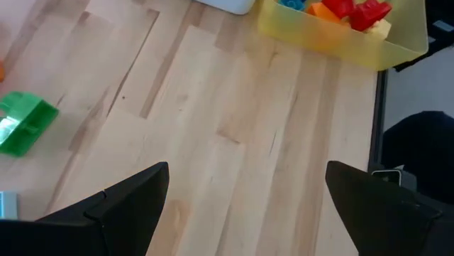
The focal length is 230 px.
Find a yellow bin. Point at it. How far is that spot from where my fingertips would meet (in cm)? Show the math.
Where the fingertips would meet: at (250, 170), depth ≈ 11.0 cm
Yellow bin: at (287, 24), depth ≈ 33.0 cm
Ahead = object depth - fingertip depth = 33.0 - 11.0 = 22.0 cm
Right of the fingertips ≈ 7.5 cm
Down from the fingertips ≈ -17.1 cm
Straight-line distance = sqrt(ahead^2 + right^2 + down^2) = sqrt(22.0^2 + 7.5^2 + (-17.1)^2) = 28.9 cm
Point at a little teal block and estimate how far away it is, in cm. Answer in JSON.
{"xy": [11, 202], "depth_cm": 22.5}
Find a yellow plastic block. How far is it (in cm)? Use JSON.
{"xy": [380, 28], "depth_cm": 37.1}
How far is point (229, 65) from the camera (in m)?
0.329
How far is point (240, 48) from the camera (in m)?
0.341
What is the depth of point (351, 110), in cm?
35.7
